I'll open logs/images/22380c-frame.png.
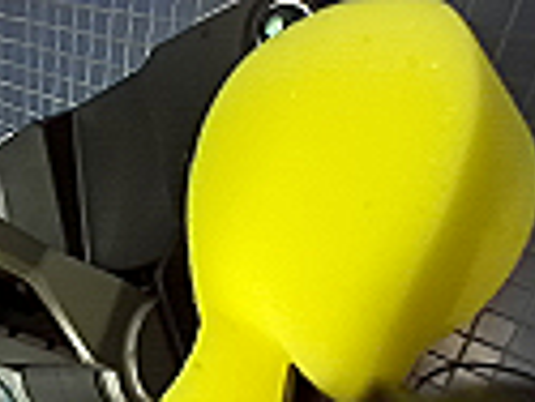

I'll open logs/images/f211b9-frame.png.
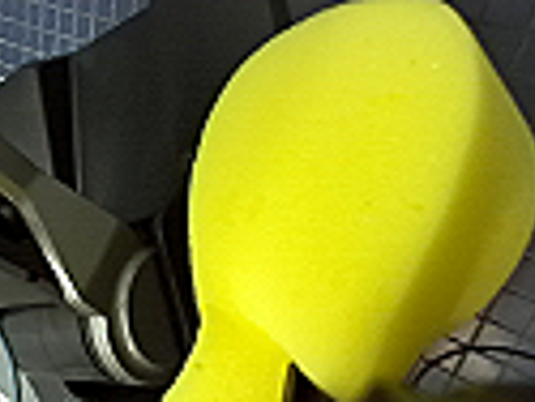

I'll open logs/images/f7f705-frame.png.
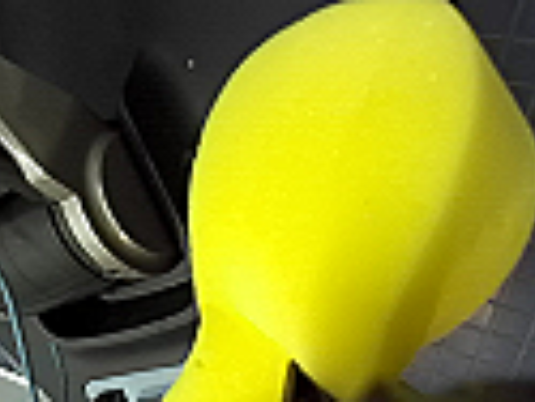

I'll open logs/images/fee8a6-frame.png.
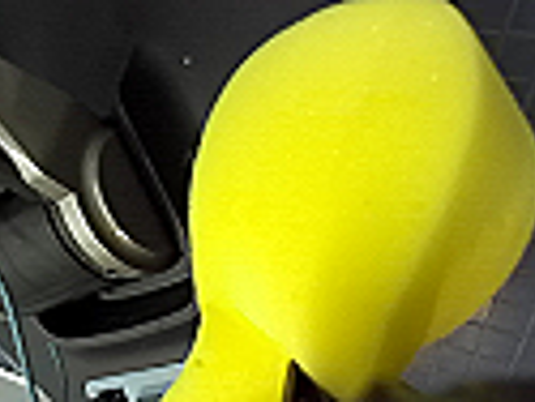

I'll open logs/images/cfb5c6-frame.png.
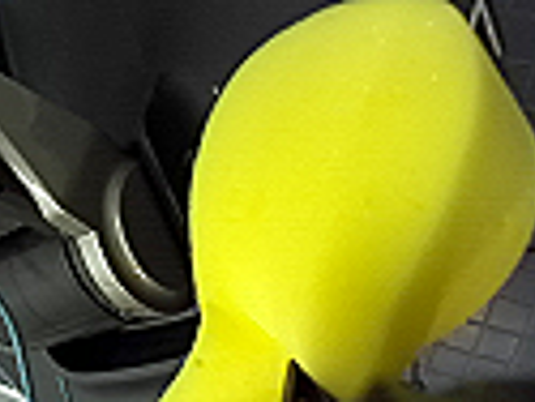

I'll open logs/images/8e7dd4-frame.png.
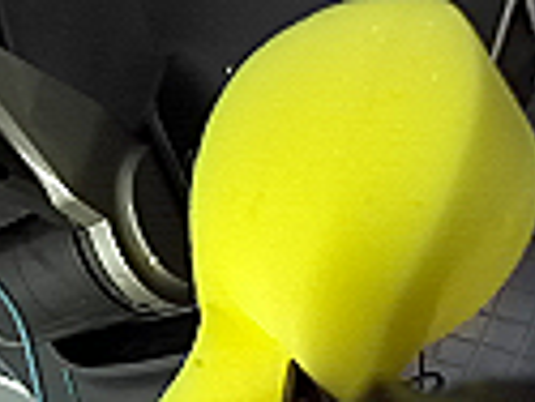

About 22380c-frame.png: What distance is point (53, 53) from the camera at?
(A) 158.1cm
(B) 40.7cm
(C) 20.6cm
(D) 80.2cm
(D) 80.2cm
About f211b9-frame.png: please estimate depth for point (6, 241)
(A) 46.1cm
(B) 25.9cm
(B) 25.9cm
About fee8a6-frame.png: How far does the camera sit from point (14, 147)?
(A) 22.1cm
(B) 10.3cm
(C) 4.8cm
(A) 22.1cm
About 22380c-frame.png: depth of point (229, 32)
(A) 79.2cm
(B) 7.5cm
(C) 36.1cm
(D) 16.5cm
(C) 36.1cm
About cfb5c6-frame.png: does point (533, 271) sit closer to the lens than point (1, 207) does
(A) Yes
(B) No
(B) No
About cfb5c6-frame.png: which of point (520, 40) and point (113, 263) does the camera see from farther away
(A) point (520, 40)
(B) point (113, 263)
(A) point (520, 40)
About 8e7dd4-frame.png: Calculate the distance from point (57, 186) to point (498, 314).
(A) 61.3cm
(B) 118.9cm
(A) 61.3cm
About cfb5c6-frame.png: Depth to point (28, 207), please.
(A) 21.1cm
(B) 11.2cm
(A) 21.1cm
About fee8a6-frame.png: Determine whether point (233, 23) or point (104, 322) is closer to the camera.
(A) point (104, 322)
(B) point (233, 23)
(B) point (233, 23)
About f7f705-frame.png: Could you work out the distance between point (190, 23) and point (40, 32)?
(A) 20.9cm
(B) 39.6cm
(A) 20.9cm
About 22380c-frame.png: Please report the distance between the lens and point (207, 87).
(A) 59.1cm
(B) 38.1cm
(B) 38.1cm
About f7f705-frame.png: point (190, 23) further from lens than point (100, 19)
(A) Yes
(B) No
(B) No
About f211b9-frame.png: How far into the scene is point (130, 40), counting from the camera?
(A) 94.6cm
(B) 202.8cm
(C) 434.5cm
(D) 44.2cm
(D) 44.2cm
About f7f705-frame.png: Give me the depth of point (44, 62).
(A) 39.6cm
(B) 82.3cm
(A) 39.6cm
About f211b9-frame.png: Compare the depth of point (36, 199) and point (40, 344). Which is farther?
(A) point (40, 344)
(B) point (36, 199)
(A) point (40, 344)
